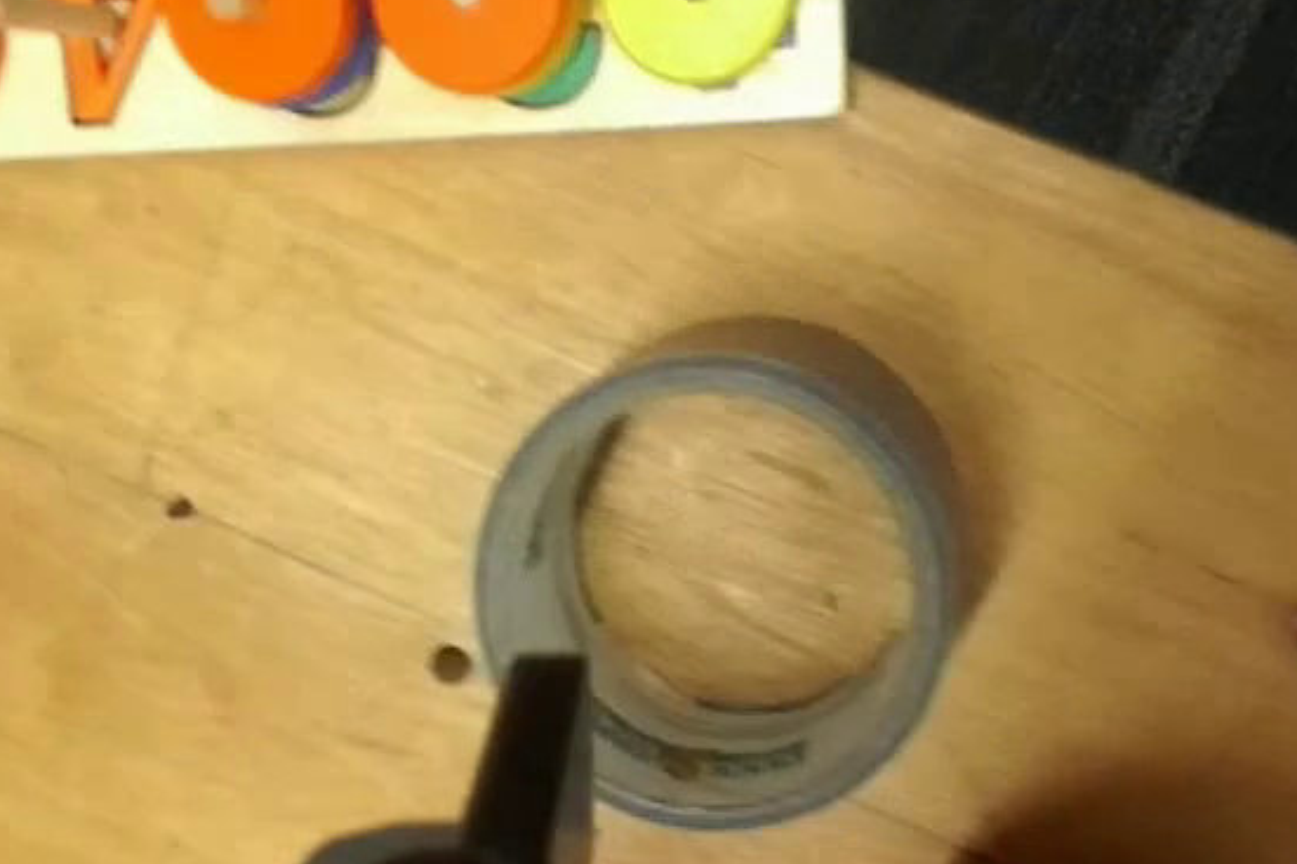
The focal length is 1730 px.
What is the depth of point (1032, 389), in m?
0.347
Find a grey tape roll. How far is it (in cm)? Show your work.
Position in the image: (709, 768)
Edges: (576, 394), (896, 749)
Apparent size = √((896 - 576)² + (749 - 394)²) = 478 px
Real size ≈ 8.7 cm
Depth = focal length × real size / apparent size = 1730 × 8.7 / 478 = 31.5 cm
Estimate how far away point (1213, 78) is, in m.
1.182
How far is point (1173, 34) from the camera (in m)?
1.179
